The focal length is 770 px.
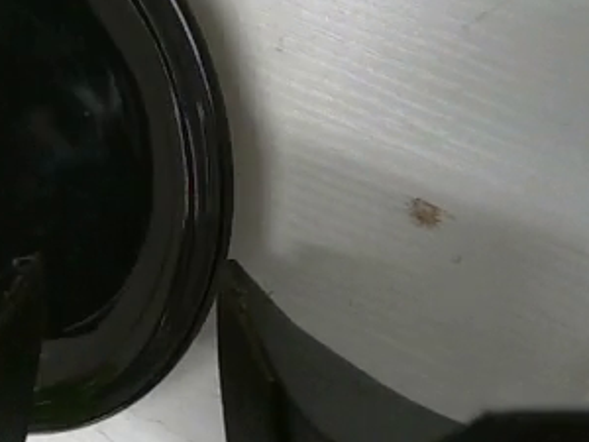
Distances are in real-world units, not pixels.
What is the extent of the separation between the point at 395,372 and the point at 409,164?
4.7 cm

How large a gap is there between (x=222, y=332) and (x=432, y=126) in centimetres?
5.6

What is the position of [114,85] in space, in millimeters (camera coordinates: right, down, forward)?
(-38, -29, 160)

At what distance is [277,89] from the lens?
16.0cm

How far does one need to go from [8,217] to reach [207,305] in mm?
57

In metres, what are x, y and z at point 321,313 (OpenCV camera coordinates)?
(0.005, 0.020, 0.175)

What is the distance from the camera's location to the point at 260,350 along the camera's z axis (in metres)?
0.099

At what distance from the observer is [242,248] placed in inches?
6.92

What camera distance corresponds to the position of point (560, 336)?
158 mm

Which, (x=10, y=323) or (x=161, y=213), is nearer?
(x=10, y=323)

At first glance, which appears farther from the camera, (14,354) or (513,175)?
(513,175)

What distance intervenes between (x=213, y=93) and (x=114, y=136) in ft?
0.090

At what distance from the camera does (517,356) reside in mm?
162

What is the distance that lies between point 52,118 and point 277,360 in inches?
3.88

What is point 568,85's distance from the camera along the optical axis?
142 mm

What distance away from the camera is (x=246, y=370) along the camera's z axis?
0.098 m

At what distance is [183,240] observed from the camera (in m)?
0.160

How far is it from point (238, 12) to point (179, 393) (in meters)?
0.098

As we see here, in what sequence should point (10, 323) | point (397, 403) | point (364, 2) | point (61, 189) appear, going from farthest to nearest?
point (61, 189) → point (364, 2) → point (10, 323) → point (397, 403)

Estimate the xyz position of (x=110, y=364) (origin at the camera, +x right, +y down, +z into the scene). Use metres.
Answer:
(-0.043, 0.034, 0.179)

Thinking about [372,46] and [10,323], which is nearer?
[10,323]

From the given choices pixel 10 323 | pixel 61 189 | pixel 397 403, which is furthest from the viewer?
pixel 61 189

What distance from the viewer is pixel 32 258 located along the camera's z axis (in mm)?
183
